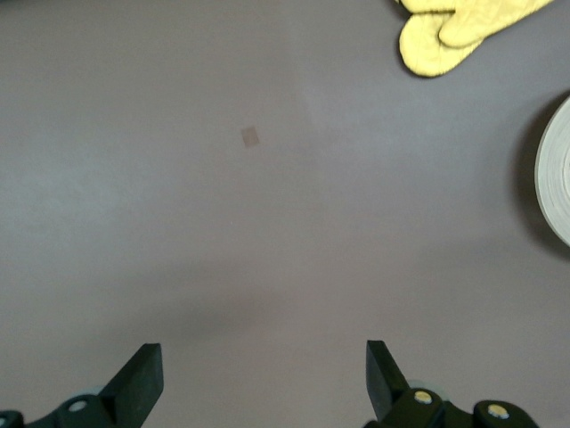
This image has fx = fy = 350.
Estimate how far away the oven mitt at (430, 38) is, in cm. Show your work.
Real size ≈ 10.1 cm
Opposite edges: (410, 18), (456, 65)
Size in pixels = √((456 − 410)² + (65 − 18)²) = 66 px
Distance = focal length × real size / size in pixels = 350 × 10.1 / 66 = 53.6 cm
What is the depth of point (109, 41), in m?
0.543
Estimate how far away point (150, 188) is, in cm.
56.4
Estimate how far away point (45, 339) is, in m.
0.591
